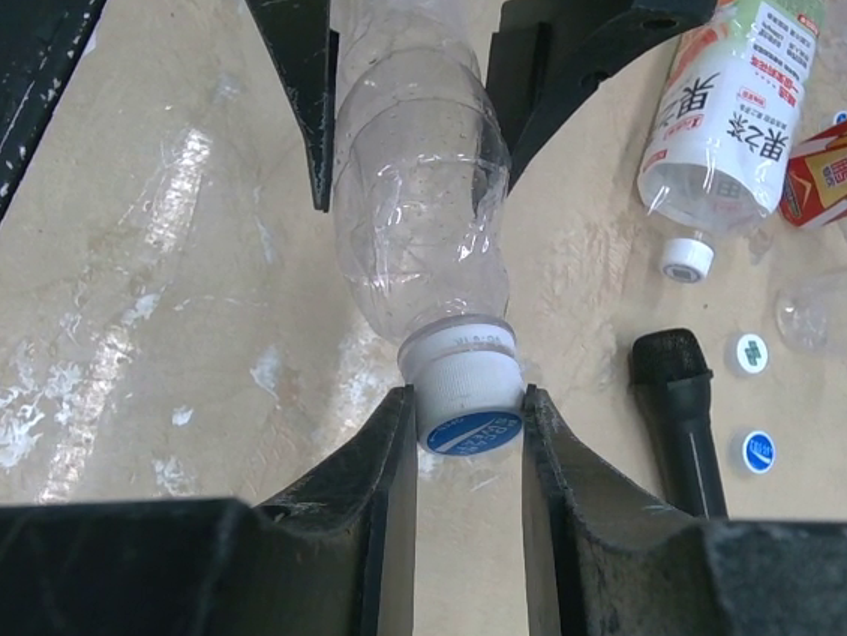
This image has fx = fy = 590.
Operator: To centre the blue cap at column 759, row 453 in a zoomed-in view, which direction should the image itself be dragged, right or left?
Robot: left
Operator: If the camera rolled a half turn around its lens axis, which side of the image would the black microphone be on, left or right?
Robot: left
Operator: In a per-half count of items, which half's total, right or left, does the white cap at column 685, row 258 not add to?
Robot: left
